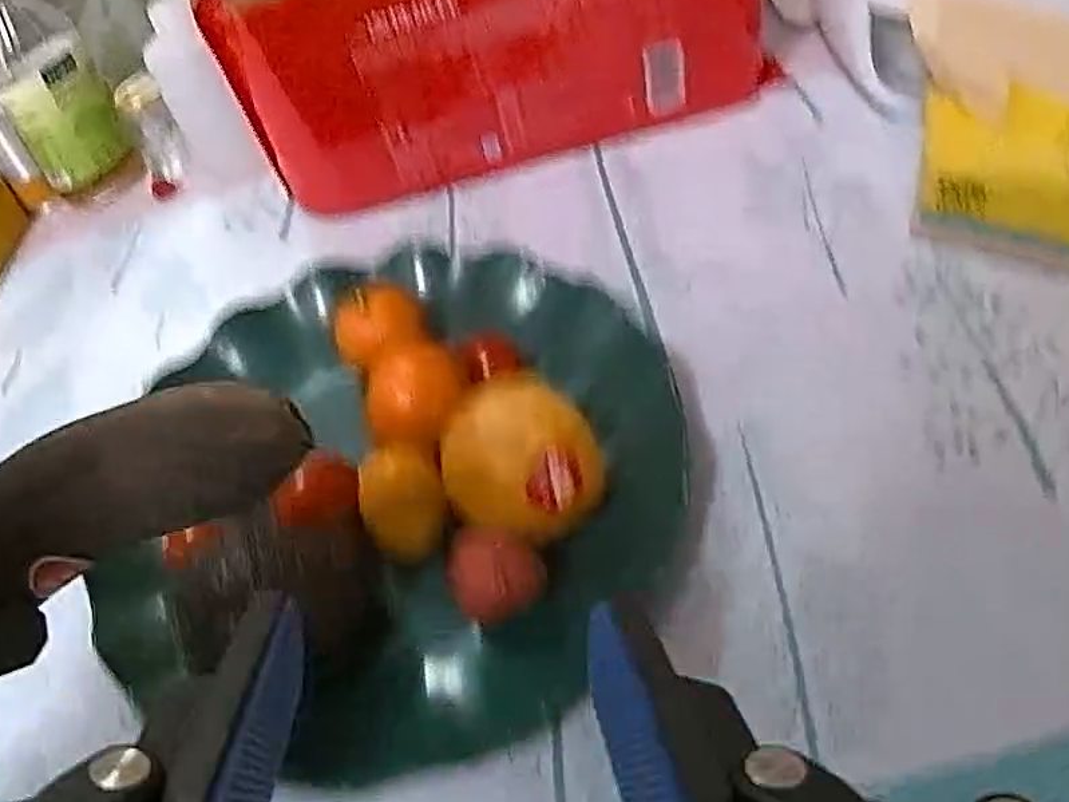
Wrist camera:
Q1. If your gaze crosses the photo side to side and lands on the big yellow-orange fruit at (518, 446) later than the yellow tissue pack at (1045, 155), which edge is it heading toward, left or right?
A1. Left

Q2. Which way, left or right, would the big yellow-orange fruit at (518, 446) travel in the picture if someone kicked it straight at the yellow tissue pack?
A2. Right

